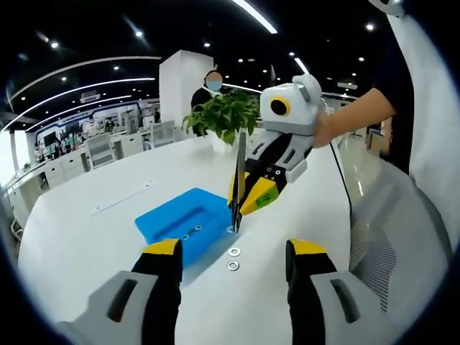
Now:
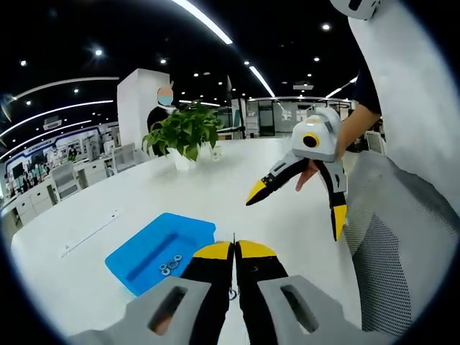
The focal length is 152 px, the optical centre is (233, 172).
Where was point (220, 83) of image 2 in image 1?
[264, 71]
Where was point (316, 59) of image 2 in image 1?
[361, 58]
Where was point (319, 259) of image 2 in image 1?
hidden
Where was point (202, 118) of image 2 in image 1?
[242, 105]
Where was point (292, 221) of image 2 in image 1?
[307, 216]
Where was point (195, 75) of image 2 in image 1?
[240, 60]
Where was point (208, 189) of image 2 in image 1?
hidden
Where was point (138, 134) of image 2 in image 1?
[179, 113]
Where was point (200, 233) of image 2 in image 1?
[224, 210]
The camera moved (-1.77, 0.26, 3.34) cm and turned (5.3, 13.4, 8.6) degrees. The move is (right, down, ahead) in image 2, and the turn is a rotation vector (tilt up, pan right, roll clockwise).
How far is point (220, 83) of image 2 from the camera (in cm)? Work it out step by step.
Same point in image 1: (264, 71)
Lens distortion: too large to triangulate
Depth by eye ≈ 448.6 cm
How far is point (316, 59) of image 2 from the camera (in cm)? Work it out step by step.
Same point in image 1: (361, 58)
Lens distortion: too large to triangulate
Depth by eye ≈ 287.6 cm
